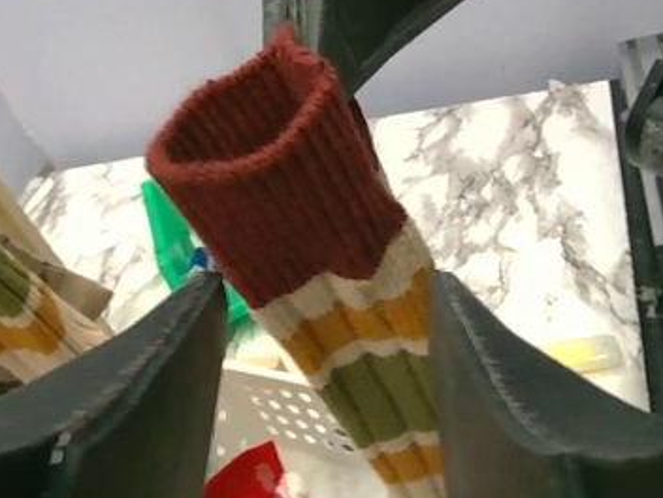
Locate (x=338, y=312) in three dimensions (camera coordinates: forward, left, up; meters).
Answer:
(0.149, -0.001, -0.012)

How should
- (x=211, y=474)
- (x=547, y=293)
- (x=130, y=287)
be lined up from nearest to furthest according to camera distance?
(x=211, y=474) → (x=547, y=293) → (x=130, y=287)

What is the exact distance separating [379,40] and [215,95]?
0.155ft

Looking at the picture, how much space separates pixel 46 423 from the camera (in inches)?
3.02

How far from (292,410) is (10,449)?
422mm

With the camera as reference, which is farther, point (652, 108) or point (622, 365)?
point (622, 365)

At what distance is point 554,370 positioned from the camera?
94 millimetres

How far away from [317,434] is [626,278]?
0.25 m

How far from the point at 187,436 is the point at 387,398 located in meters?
0.06

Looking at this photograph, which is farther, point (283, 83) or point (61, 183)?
point (61, 183)

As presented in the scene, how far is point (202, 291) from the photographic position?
13.1cm

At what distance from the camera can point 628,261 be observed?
547mm

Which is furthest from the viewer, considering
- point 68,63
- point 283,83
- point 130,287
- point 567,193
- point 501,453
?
point 68,63

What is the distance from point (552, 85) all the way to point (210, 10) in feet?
1.28

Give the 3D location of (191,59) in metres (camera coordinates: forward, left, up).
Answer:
(0.866, 0.166, 0.224)

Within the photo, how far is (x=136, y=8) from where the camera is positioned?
83.3 centimetres

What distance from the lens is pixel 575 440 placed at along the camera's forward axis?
0.221ft

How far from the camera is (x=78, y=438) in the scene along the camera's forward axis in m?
0.07

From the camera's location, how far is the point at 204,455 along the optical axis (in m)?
0.13

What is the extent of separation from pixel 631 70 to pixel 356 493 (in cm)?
50.2

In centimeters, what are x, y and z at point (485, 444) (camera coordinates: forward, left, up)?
(8.5, -1.8, -2.2)

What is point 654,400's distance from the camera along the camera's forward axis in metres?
0.46
